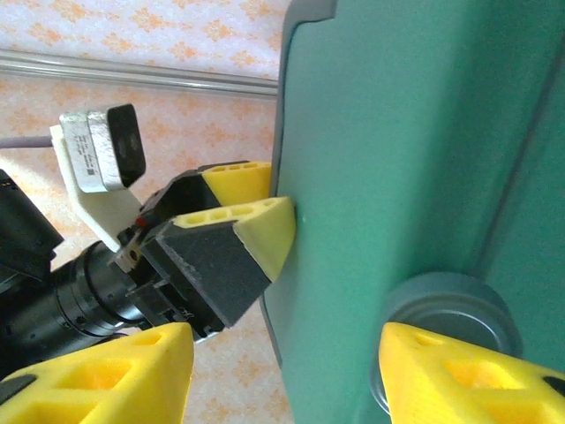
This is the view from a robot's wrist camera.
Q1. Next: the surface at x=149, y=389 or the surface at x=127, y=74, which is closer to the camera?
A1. The surface at x=149, y=389

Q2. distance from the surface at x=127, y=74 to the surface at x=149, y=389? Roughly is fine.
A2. ~0.79 m

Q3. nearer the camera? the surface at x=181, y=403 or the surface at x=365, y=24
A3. The surface at x=181, y=403

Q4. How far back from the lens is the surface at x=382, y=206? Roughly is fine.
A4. ~0.11 m

